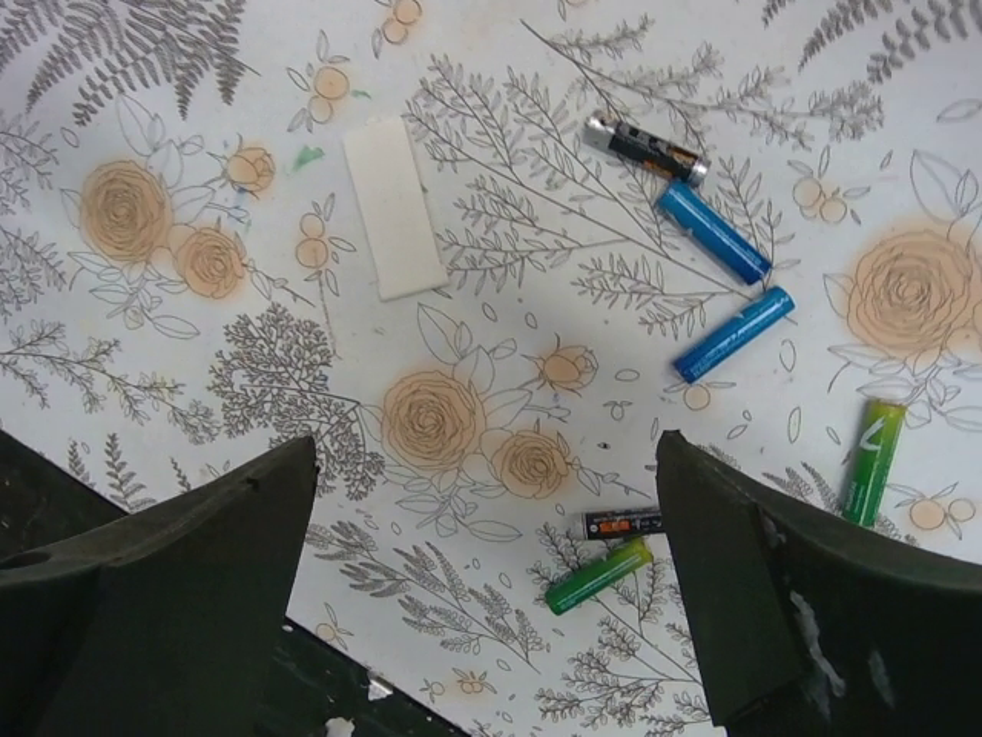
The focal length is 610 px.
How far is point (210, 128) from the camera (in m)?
0.23
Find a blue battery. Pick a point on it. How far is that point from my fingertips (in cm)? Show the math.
Where the fingertips would meet: at (486, 453), depth ≈ 14.9 cm
Blue battery: at (775, 303), depth ≈ 19.6 cm
Ahead = object depth - fingertip depth = 19.6 - 14.9 = 4.7 cm
Right of the fingertips ≈ 9.4 cm
Down from the fingertips ≈ -4.3 cm
Distance = sqrt(ahead^2 + right^2 + down^2) = sqrt(4.7^2 + 9.4^2 + (-4.3)^2) = 11.4 cm
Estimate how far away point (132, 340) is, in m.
0.24
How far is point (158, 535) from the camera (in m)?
0.09
